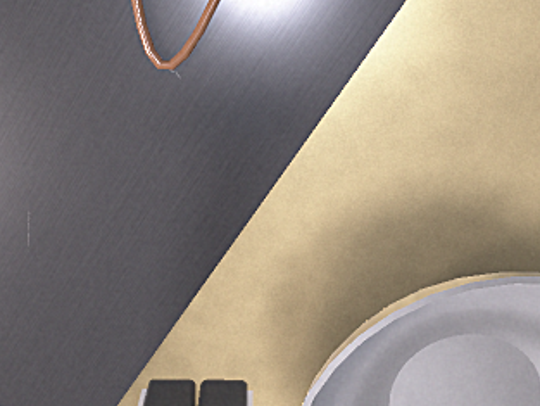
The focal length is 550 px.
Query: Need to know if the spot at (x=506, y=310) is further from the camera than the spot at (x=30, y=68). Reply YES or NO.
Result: YES
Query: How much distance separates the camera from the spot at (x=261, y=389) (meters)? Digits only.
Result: 0.286
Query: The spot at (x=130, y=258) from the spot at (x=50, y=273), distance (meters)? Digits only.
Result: 0.039
